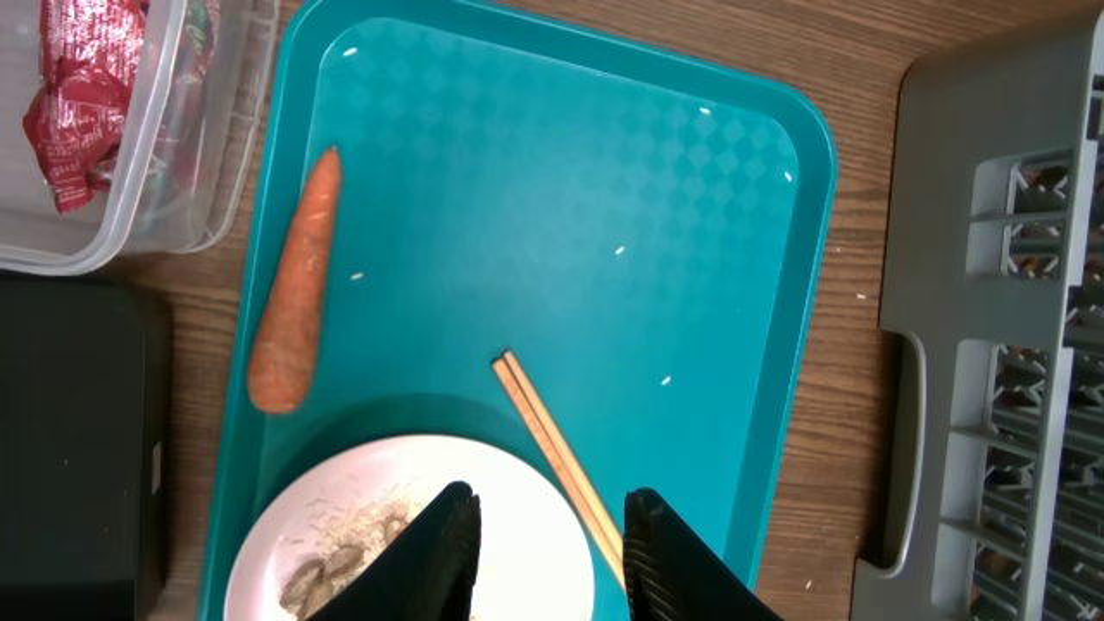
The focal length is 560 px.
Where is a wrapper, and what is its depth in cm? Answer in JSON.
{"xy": [78, 87], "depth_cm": 22.0}
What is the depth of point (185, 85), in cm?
22.6
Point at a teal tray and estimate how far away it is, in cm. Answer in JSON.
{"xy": [516, 206], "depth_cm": 29.6}
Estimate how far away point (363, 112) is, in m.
0.276
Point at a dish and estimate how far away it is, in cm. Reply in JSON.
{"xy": [345, 535], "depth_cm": 28.6}
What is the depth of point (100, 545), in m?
0.272
